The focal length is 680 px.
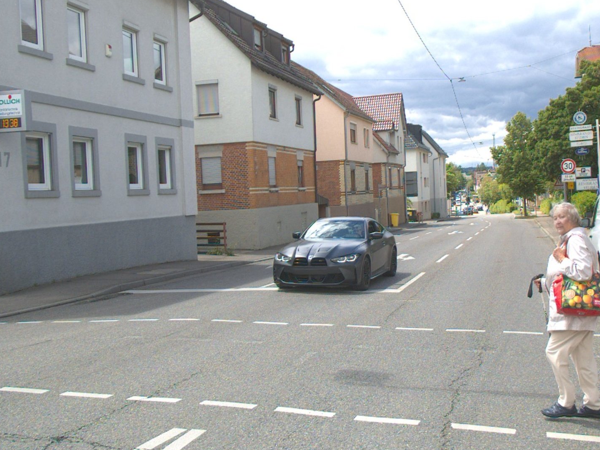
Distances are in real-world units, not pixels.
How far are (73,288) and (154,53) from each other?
8.38 metres

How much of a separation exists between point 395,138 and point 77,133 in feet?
147

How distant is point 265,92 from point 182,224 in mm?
9699

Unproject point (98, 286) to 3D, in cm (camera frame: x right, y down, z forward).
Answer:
(-440, 129, 1522)

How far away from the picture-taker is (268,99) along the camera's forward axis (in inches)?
1180

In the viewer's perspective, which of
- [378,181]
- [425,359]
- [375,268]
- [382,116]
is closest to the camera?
[425,359]

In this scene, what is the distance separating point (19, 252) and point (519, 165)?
6558cm

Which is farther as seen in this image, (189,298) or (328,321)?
(189,298)

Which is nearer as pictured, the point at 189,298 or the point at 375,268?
the point at 189,298

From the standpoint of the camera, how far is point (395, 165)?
196 feet

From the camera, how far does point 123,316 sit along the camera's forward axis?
11.0 m

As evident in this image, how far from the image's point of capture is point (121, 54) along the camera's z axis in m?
19.1

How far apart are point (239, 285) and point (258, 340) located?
278 inches

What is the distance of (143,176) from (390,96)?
4415 centimetres

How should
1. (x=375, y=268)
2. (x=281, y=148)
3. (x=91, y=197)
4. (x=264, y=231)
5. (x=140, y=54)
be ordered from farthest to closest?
(x=281, y=148) → (x=264, y=231) → (x=140, y=54) → (x=91, y=197) → (x=375, y=268)

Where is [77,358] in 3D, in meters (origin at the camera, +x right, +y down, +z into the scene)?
(-2.46, 1.41, 7.71)

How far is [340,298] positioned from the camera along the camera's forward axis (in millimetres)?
12370

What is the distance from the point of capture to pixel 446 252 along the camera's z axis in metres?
23.0

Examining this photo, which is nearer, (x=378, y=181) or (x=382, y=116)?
(x=378, y=181)

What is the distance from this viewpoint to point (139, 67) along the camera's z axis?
20105 millimetres

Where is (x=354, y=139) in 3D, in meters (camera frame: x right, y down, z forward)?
(3.72, -5.54, 45.92)

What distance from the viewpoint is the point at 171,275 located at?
57.1 feet

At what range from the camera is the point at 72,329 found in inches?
395
